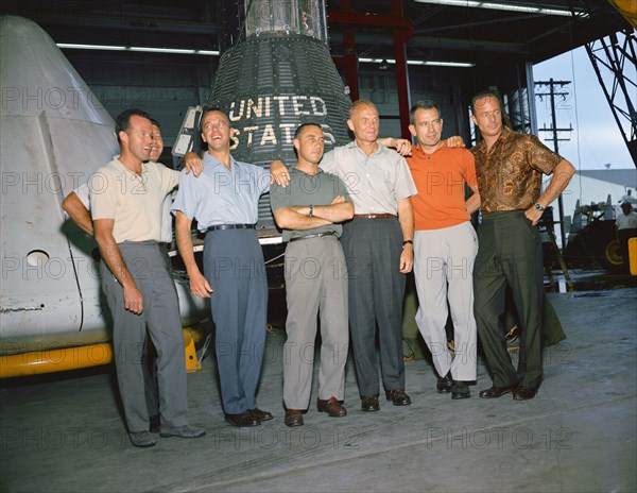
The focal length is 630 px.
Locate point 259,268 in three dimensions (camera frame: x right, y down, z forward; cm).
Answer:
(-31, 11, 328)

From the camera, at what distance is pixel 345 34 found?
39.9 feet

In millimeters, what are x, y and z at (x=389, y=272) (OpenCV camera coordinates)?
(383, 141, 3400)

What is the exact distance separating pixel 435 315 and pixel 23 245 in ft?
8.84

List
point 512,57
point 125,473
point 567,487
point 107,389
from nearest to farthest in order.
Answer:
point 567,487, point 125,473, point 107,389, point 512,57

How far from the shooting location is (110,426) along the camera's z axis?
11.4 ft

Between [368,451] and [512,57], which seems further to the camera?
[512,57]

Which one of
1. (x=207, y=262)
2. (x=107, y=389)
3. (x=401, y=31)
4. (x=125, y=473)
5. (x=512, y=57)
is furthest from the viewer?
(x=512, y=57)

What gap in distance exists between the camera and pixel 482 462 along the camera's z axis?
2518mm

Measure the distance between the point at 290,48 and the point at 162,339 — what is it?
8.15 feet

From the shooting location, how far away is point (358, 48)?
60.2 feet

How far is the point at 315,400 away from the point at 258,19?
9.03 ft

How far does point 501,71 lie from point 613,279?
1060cm

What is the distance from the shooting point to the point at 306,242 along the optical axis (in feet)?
10.7

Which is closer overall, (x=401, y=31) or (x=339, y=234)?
(x=339, y=234)

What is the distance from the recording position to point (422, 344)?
16.1 feet

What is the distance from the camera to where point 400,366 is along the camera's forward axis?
3.49 metres

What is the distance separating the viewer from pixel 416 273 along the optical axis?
361 centimetres

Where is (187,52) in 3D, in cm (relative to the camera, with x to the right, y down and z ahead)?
(-308, -456, 1474)

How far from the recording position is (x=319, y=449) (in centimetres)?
280

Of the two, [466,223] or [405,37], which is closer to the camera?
[466,223]

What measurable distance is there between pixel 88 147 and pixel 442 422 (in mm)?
3225

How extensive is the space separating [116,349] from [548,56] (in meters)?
18.4
